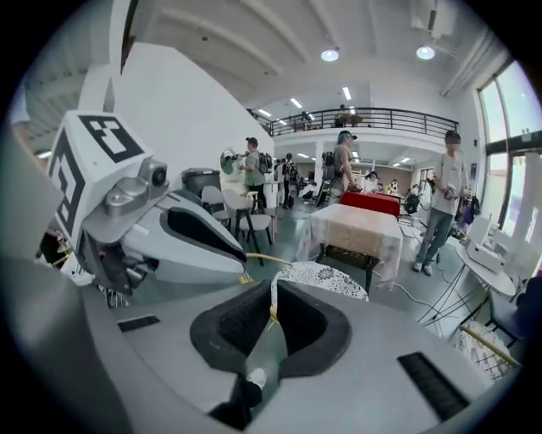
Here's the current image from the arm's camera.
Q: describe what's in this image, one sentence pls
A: A fisheye view past a gripper shows a bright, high-ceilinged room with several people standing around, a cloth-covered table, chairs and a railed upper level.
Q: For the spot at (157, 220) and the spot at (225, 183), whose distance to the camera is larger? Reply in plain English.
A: That's the spot at (225, 183).
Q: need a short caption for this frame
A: Gripper view of a busy indoor workspace
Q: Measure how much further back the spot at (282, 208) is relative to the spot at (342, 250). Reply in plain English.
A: Estimated 8.8 ft.
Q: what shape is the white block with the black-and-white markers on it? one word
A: Cube
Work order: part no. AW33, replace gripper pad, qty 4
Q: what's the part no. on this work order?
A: The part number is AW33.
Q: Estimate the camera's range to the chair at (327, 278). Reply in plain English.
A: The camera is 1.9 ft from the chair at (327, 278).
